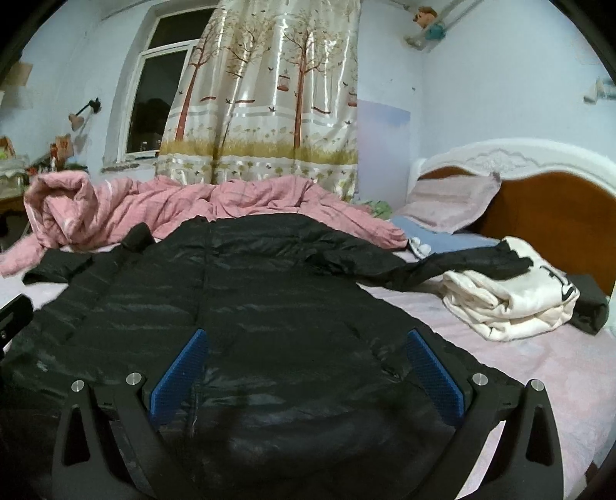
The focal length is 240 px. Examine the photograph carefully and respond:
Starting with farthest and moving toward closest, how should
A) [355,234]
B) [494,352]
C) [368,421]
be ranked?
[355,234] > [494,352] > [368,421]

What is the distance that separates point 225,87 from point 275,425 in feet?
5.15

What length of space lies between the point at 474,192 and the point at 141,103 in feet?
7.31

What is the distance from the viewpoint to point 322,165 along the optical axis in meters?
1.29

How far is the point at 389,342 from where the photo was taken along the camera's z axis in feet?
0.81

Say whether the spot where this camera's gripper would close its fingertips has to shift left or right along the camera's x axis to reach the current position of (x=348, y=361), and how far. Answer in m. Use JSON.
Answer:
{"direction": "right", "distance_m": 0.040}

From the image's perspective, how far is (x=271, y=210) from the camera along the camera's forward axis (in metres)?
0.73

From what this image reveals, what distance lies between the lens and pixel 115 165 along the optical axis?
1.20 m

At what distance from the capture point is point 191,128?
1067mm

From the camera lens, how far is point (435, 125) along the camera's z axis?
3.960ft

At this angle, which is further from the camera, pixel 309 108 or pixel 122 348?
pixel 309 108

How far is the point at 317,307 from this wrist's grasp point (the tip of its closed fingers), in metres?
0.21

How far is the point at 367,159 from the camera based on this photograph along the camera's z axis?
1397mm

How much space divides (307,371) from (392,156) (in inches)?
61.10

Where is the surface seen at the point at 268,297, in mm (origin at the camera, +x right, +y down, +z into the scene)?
(-57, 58, 349)

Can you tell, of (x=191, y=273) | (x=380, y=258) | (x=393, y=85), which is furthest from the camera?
(x=393, y=85)

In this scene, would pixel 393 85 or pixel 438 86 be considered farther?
pixel 393 85

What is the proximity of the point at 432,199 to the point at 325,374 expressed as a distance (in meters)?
1.05

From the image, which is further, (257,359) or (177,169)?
(177,169)

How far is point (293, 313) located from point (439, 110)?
5.279ft

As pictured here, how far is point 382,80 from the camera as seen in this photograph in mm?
1235

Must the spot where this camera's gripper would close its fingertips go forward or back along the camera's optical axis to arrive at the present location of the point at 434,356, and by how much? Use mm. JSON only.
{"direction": "back", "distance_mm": 48}

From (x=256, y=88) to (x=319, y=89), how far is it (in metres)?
0.38

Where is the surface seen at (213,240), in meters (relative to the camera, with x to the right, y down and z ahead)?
(-0.204, -0.040, 0.486)

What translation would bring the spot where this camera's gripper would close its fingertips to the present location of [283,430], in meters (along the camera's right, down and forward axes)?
(-0.018, 0.083, 0.004)

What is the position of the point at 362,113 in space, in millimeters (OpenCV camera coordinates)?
(360, -949, 1300)

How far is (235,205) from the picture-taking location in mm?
807
